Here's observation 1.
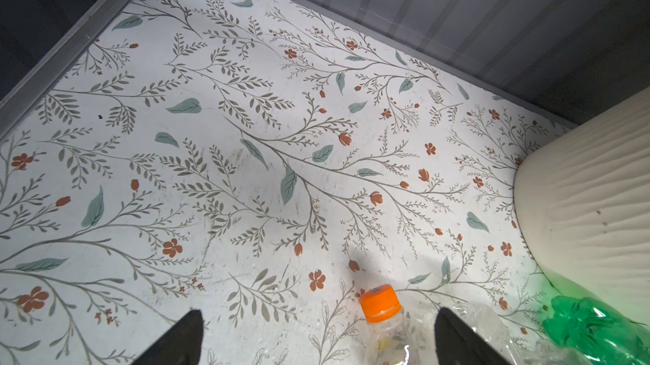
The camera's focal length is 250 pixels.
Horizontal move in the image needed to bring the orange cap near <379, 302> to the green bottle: right.
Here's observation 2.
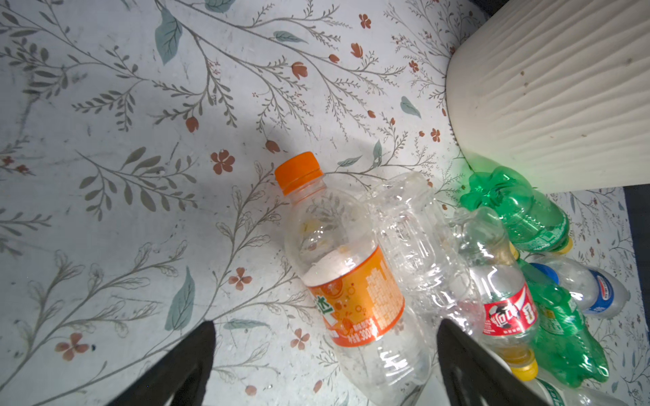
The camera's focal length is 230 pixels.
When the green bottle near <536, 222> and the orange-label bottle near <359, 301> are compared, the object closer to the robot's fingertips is the orange-label bottle.
